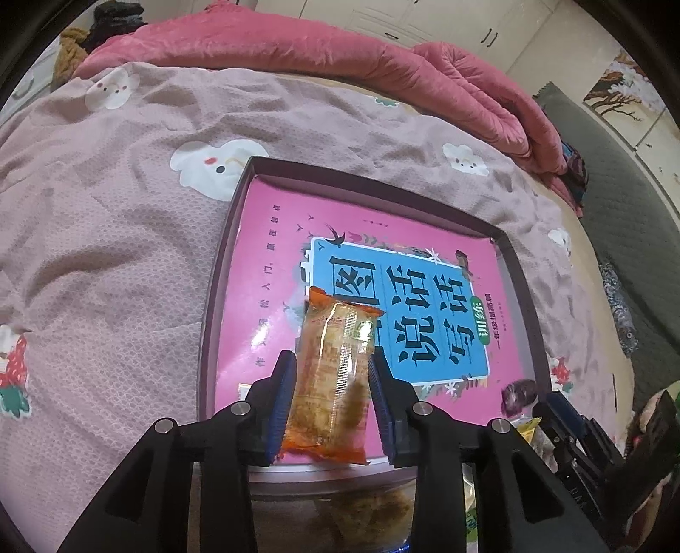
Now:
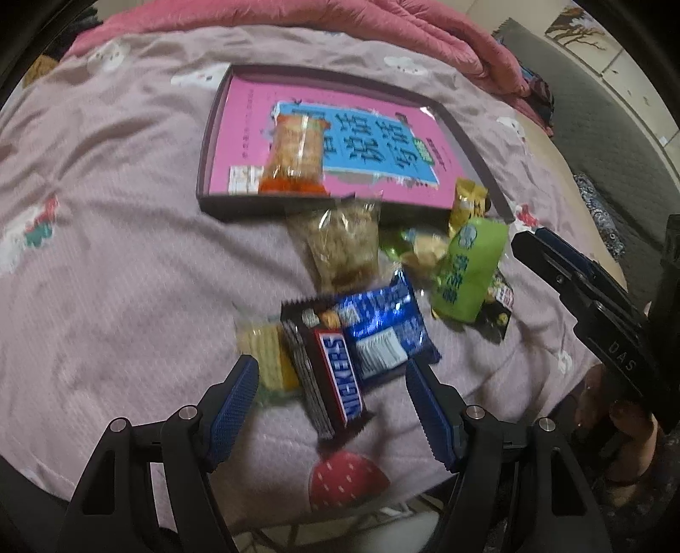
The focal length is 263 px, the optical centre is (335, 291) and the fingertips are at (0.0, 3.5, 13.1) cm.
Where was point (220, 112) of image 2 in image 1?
[226, 265]
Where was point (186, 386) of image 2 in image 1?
out of view
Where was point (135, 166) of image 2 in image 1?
[112, 336]
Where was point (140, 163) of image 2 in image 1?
[118, 336]
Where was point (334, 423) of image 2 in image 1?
out of view
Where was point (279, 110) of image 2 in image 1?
[313, 261]
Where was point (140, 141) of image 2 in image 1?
[116, 291]
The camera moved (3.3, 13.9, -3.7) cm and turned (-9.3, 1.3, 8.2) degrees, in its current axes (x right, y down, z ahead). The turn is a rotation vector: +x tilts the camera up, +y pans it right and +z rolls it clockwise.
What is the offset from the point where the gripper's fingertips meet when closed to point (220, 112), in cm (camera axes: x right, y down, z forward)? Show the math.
Same point in image 1: (226, 265)
Lens distortion: too large to triangulate
Estimated depth ≈ 18.9 cm
Right of the camera ≈ -10.9 cm
Down from the camera ≈ -16.9 cm
Offset = (right, down, depth) - fingertips = (-10.9, -16.9, 18.9) - (0.0, 3.5, 13.1) = (-10.9, -20.4, 5.8) cm
Between the fingers? no
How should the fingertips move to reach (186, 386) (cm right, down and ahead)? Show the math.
Same point in image 1: out of view, so can't triangulate
Estimated depth ≈ 12.2 cm
Right of the camera ≈ -8.2 cm
Down from the camera ≈ 5.2 cm
Offset = (right, down, depth) - fingertips = (-8.2, 5.2, 12.2) - (0.0, 3.5, 13.1) = (-8.2, 1.7, -0.9) cm
Between the fingers? no
